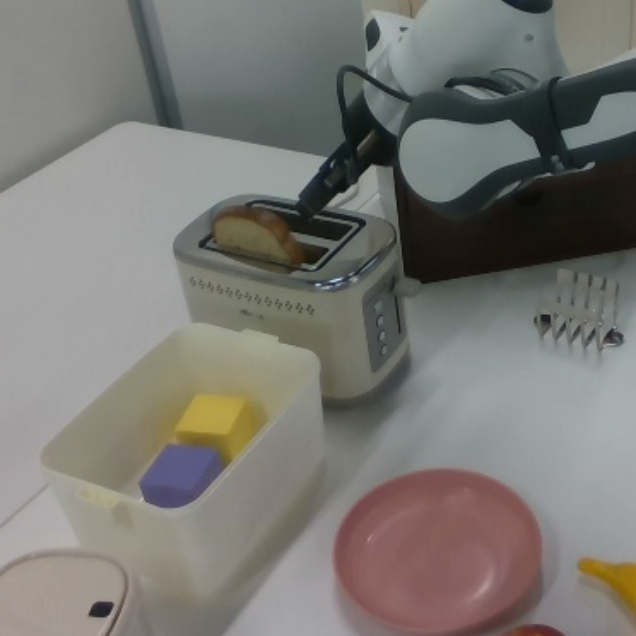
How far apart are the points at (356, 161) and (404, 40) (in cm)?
13.7
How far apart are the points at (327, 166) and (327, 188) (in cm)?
4.7
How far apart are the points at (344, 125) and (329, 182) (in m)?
0.055
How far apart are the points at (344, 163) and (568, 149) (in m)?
0.312
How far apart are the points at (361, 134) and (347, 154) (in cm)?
3.1
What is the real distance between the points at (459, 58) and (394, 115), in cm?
9.4
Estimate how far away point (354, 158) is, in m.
0.976
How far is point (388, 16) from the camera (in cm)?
96.0
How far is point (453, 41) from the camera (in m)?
0.839
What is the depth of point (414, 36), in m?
0.871
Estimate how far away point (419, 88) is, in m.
0.885
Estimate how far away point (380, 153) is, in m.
0.963
